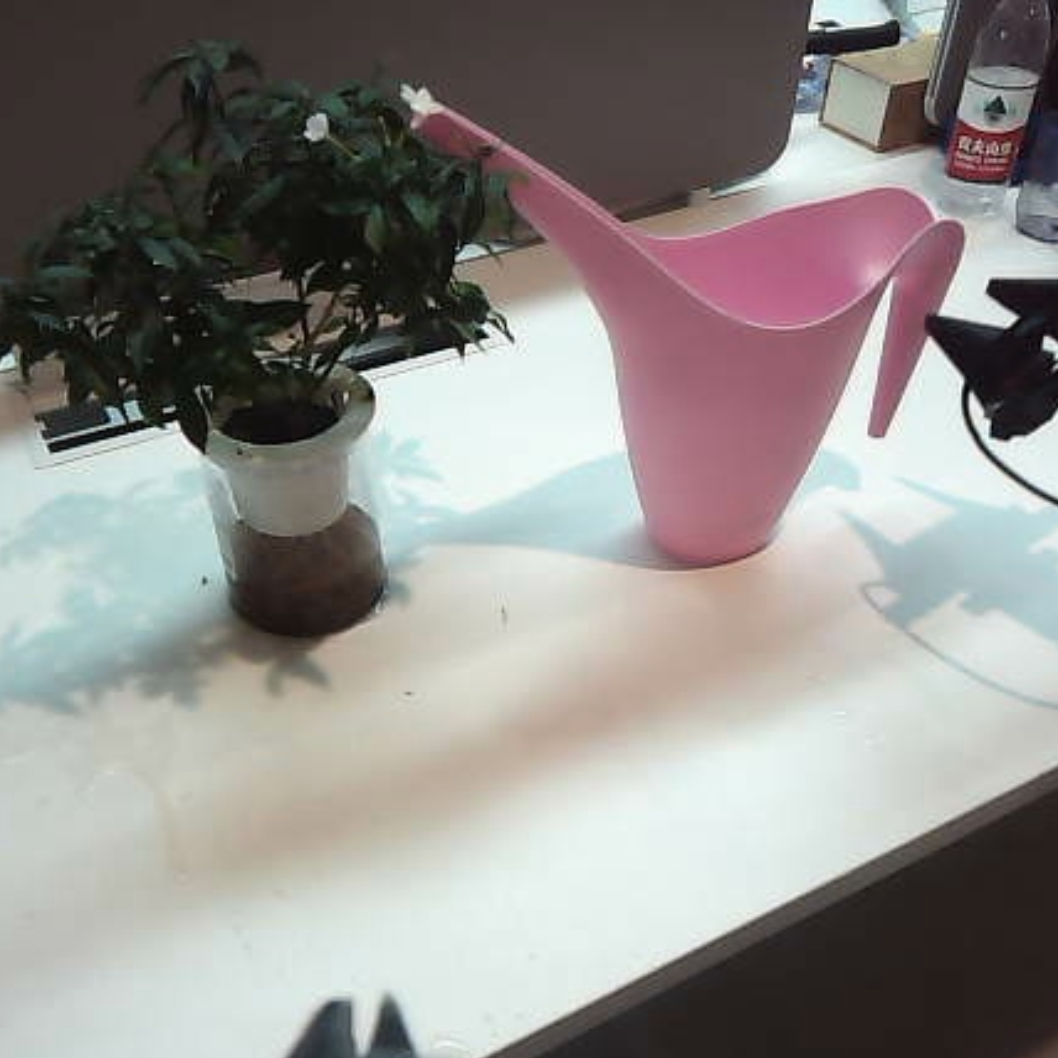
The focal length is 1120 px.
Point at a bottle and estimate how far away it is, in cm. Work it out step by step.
Pixel: (1012, 43)
Edges: (962, 95), (1029, 114)
Size in the image = sqrt((1029 - 962)^2 + (114 - 95)^2) = 70 px
Actual size ≈ 6.4 cm
Distance = focal length * actual size / size in the image = 1120 * 6.4 / 70 = 102.4 cm
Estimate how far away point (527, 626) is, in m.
0.705
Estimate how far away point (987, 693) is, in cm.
65.9
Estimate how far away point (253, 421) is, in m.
0.632
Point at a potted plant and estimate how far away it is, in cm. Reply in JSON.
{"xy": [292, 184], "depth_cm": 49.6}
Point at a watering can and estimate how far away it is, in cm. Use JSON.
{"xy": [737, 322], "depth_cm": 59.0}
